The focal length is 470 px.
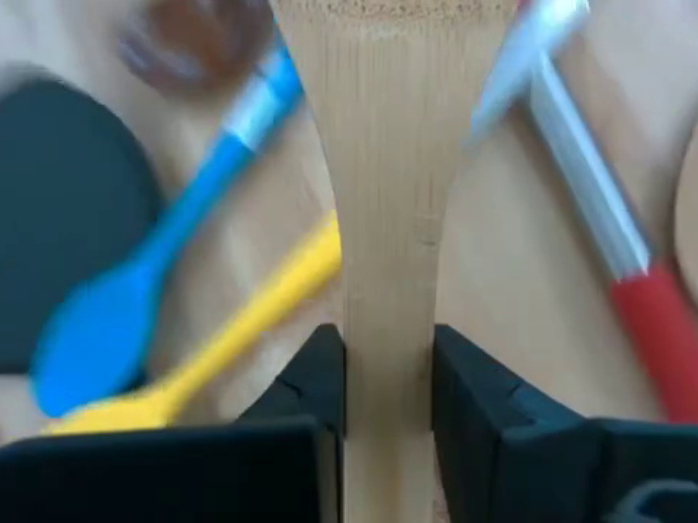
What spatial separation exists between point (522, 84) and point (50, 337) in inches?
8.65

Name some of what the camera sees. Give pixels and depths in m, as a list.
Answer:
- blue spoon [134,297]: 0.188 m
- yellow spoon [227,334]: 0.178 m
- wooden spoon [386,189]: 0.089 m
- black turner [9,231]: 0.192 m

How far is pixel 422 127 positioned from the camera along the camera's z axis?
8.5 cm

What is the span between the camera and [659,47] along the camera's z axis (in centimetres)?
19.7

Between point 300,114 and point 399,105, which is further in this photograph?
point 300,114

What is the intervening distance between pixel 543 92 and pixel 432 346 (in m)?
0.141

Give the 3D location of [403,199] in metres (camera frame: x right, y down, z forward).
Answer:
(0.010, -0.012, 0.090)

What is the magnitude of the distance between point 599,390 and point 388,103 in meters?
0.152

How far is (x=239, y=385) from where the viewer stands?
7.80 inches

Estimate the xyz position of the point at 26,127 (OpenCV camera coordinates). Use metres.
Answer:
(-0.130, -0.054, 0.188)

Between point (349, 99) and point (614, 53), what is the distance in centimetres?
17.1

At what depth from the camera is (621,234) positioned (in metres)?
0.173

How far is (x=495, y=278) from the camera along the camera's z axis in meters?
0.191

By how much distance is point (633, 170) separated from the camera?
0.625ft

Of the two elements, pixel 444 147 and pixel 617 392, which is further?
pixel 617 392

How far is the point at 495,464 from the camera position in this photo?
67mm

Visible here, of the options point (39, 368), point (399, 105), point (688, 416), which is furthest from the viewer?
point (39, 368)

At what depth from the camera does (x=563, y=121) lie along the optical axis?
184 millimetres
